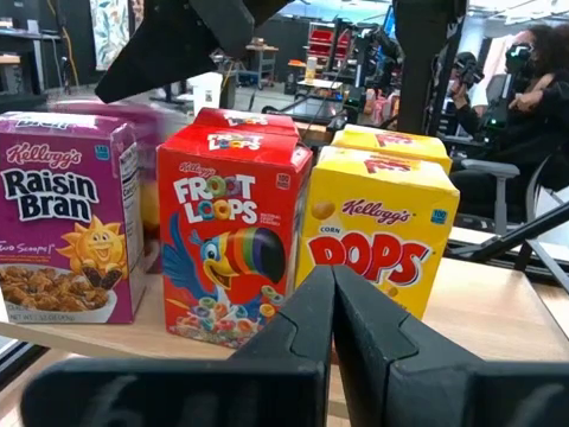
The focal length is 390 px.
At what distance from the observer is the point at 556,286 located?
615 millimetres

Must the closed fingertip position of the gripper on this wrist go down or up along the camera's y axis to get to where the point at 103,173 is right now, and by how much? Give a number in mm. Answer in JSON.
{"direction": "up", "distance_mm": 41}

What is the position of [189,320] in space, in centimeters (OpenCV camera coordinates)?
(-5.7, 6.5, 23.2)

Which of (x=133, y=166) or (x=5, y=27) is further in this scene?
(x=5, y=27)

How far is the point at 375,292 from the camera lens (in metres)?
0.086

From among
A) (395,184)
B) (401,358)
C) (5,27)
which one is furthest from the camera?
(5,27)

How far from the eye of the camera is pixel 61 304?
23.5cm

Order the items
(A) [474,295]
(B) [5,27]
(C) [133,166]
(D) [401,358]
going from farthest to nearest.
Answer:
(B) [5,27] → (A) [474,295] → (C) [133,166] → (D) [401,358]

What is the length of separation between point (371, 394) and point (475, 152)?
1.866 metres

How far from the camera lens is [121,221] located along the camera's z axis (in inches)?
8.49

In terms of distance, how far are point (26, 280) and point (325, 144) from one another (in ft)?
4.806

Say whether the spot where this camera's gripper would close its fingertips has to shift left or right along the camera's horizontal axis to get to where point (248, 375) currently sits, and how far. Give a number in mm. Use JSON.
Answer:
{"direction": "left", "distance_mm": 18}

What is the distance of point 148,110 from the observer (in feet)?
0.813

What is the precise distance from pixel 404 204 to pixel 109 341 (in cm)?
18.7

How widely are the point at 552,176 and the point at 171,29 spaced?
2.167 metres

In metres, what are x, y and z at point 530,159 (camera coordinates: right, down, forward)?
(1.071, -0.235, 1.619)

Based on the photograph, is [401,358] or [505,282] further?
[505,282]

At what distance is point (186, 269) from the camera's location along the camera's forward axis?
0.219 meters

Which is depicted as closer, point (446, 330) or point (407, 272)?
point (407, 272)

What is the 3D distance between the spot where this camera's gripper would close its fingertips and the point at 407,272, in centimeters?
10.4

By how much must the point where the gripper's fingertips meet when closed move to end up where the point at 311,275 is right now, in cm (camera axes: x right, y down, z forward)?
(-0.8, -0.4, -1.2)

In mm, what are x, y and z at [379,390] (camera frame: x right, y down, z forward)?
(16, 29, 63)

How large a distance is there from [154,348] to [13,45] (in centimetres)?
417.9

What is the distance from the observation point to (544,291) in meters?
0.601

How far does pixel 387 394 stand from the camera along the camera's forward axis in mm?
60

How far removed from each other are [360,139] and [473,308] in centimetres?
16.8

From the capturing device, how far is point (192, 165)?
19.4 cm
